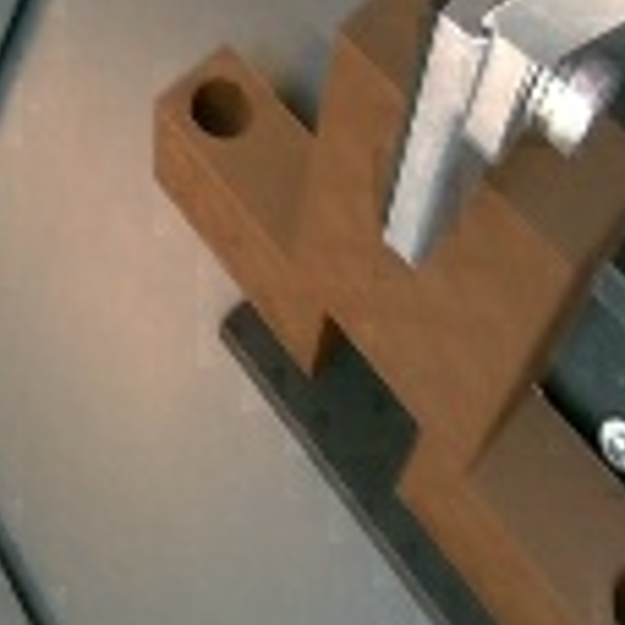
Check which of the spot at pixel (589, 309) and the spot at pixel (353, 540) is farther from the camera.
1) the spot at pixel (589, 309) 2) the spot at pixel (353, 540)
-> 2)
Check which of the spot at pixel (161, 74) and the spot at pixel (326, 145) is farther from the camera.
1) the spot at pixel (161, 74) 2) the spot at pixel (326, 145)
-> 1)
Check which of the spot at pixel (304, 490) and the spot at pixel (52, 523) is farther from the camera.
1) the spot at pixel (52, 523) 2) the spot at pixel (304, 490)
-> 1)
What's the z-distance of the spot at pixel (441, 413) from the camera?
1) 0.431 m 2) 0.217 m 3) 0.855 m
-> 2)
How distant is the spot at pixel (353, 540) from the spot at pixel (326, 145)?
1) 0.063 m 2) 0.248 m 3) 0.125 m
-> 3)
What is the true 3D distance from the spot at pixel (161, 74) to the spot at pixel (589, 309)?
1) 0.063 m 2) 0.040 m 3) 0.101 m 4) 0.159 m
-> 4)
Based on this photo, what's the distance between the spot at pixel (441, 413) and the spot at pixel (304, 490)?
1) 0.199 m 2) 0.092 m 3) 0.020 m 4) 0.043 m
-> 2)
